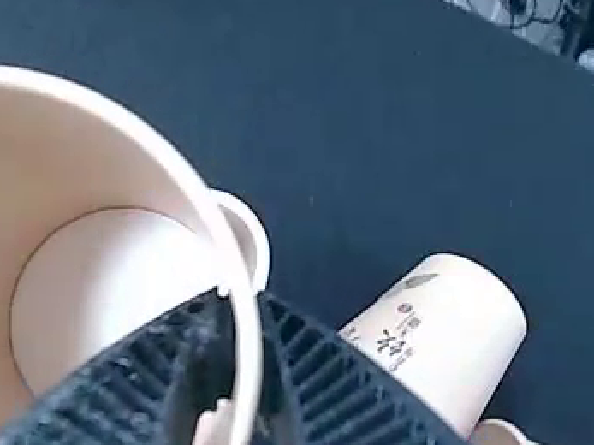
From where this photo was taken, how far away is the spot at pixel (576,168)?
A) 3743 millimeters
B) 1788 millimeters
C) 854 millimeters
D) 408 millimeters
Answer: D
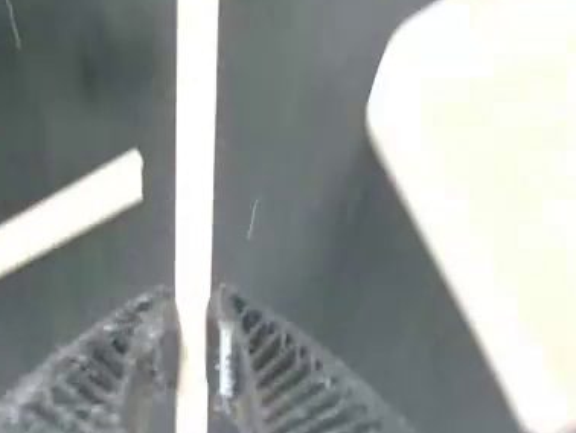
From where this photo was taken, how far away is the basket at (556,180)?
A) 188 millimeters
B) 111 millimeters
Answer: A
